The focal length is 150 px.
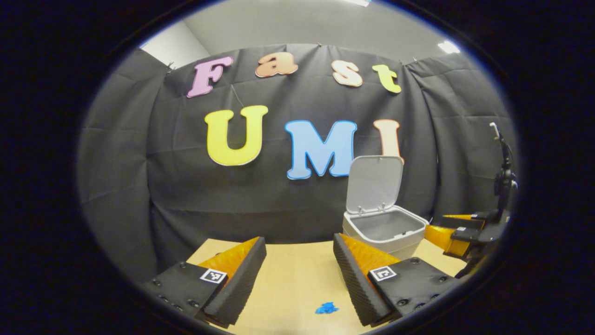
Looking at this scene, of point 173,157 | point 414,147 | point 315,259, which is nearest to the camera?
point 315,259

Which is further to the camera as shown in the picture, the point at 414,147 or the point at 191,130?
the point at 414,147

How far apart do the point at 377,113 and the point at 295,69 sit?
62.5 centimetres

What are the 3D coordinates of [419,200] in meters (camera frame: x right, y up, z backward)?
(0.893, -0.243, -0.783)

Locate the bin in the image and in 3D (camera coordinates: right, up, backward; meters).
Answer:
[386,228], at (0.350, -0.255, -0.465)

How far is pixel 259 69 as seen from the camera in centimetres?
72.8

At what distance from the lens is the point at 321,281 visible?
16.73 inches

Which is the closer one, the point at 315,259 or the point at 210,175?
the point at 315,259

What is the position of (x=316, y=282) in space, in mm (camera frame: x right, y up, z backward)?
(78, -490, -423)

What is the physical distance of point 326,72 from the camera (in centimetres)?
76.7

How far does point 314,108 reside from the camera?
2.534 feet

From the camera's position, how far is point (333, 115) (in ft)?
2.58

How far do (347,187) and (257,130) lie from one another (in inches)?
24.18

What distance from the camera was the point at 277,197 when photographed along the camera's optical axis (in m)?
0.78

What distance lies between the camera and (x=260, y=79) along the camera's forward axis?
726 mm

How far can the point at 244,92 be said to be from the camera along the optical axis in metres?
0.72

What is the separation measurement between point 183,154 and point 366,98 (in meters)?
1.22

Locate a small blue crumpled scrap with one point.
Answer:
(327,307)

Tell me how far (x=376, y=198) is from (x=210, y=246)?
2.882ft
